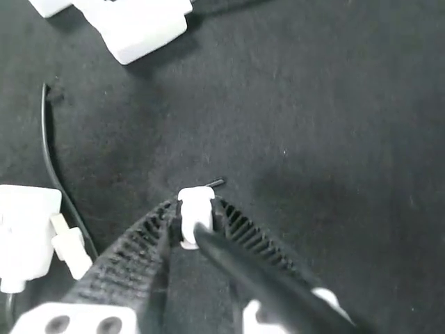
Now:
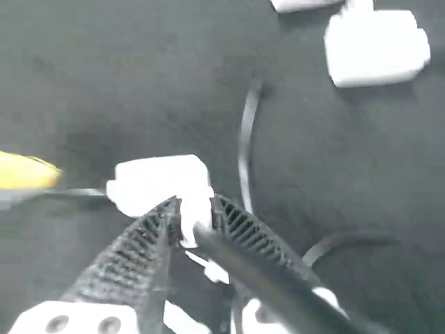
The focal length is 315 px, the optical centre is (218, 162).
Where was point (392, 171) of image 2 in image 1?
[201, 122]
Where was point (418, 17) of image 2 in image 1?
out of view
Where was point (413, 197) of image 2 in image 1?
[228, 138]
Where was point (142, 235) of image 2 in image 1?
on the gripper
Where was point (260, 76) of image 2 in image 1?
[50, 85]
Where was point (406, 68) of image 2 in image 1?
[169, 22]
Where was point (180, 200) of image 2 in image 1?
moved
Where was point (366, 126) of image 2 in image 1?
[165, 91]
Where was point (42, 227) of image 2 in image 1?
out of view
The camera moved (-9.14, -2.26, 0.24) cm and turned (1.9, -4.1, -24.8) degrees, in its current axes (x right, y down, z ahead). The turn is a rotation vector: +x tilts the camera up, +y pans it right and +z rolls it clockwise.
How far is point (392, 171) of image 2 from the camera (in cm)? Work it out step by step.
In image 1: (201, 122)
Lens distortion: small
Corrected for the turn = (201, 122) rotated by (-1.9, 4.1, 24.8) degrees = (239, 134)
Parallax in x = 239 − 392 = -153 px
Pixels from centre = 239 − 218 = 21 px
Depth = (focal length × move right − pixels from centre × move ahead) / parallax = (315 × (-9.14) − 21 × 0.24) / (-153) = (-2879.1 − 5.04) / (-153) = -2884.14 / (-153) = 18.9 cm
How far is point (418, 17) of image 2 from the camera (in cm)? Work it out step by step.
In image 1: out of view, so can't triangulate
Depth ≈ 21.2 cm
